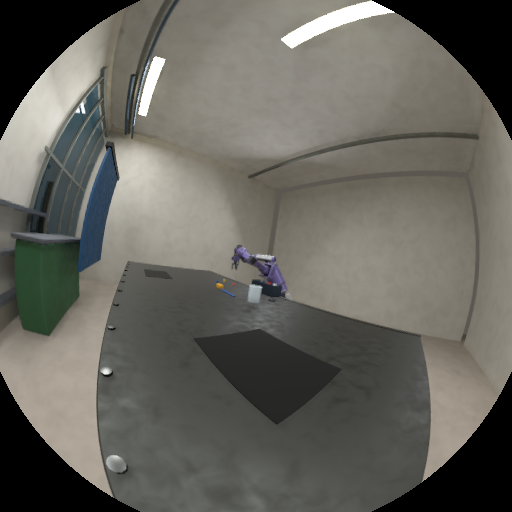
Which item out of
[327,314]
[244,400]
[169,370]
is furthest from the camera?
[327,314]

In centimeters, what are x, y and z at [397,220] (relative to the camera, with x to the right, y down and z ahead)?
(389.9, -97.8, 344.6)

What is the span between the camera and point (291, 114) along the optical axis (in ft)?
8.468

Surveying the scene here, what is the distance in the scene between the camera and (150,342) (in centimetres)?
45.5

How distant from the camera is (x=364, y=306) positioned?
12.918 ft

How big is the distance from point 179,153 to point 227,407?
5.629 meters

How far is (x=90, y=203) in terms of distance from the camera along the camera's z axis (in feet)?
4.510

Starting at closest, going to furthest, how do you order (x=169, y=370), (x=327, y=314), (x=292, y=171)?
(x=169, y=370) → (x=327, y=314) → (x=292, y=171)

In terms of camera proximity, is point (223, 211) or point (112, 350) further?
point (223, 211)

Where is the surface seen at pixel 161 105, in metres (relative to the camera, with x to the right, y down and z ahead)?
(-2.125, -3.385, 2.292)

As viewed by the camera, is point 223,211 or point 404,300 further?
point 223,211

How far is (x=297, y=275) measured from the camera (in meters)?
5.904

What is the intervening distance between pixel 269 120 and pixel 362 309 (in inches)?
211.09

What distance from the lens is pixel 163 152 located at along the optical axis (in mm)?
3789

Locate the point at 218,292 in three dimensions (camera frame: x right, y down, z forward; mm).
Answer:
(-335, 326, 1462)

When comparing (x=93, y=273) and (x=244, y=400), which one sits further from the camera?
(x=93, y=273)

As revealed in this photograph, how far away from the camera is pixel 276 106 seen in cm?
242.4

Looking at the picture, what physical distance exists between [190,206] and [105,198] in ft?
8.921

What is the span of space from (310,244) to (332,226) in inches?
39.71

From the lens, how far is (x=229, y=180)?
5355mm

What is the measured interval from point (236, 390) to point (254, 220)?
611.0cm

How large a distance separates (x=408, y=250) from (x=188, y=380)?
16.610ft

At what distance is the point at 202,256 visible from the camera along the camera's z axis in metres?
5.034
